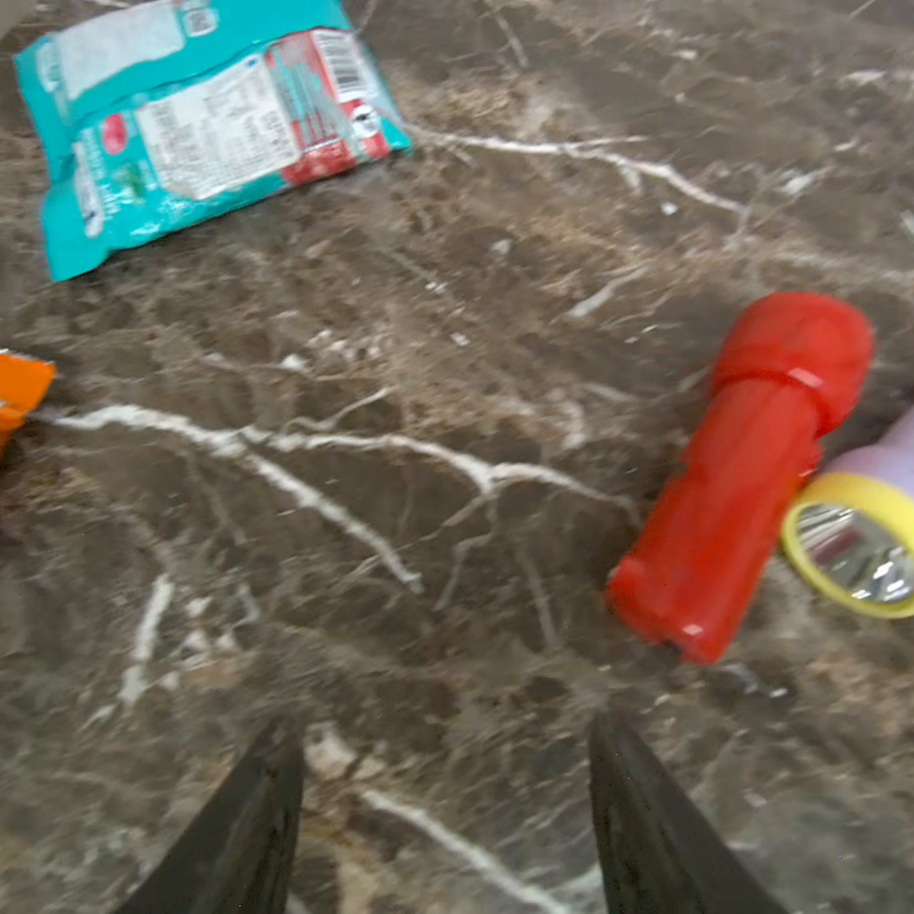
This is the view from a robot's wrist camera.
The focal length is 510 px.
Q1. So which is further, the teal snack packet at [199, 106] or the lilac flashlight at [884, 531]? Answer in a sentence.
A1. Measured from the camera, the farther of the teal snack packet at [199, 106] and the lilac flashlight at [884, 531] is the teal snack packet.

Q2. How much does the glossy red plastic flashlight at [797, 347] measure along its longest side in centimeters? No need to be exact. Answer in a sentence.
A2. Measured along its longest side, the glossy red plastic flashlight at [797, 347] is about 12 cm.

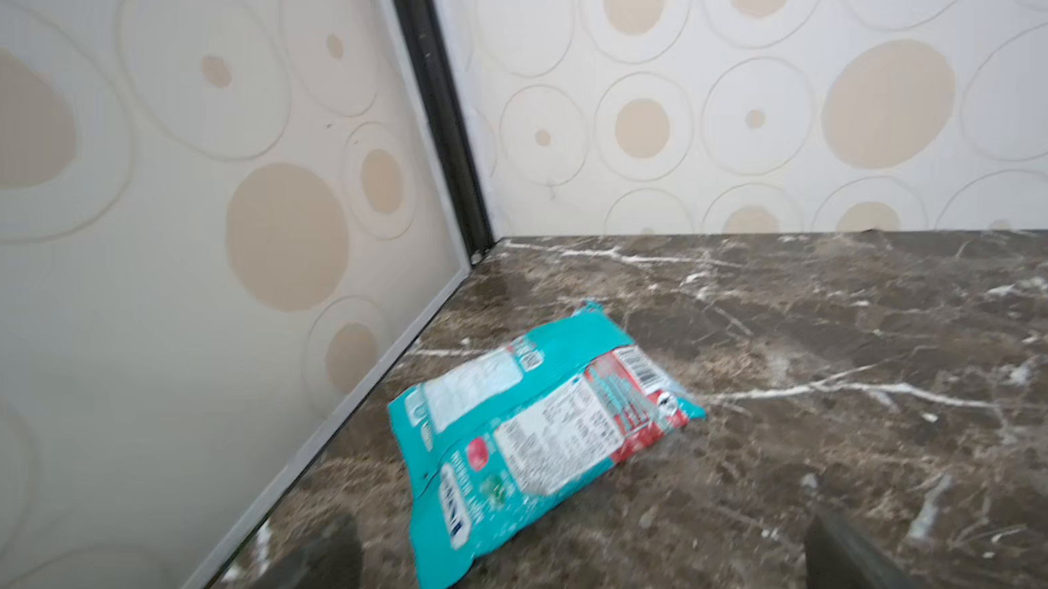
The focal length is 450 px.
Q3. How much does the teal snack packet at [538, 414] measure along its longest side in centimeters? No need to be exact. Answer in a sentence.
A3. Measured along its longest side, the teal snack packet at [538, 414] is about 15 cm.

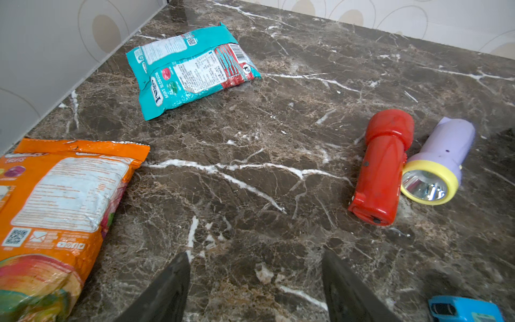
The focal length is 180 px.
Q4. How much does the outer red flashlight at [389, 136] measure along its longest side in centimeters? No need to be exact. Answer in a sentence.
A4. Measured along its longest side, the outer red flashlight at [389, 136] is about 12 cm.

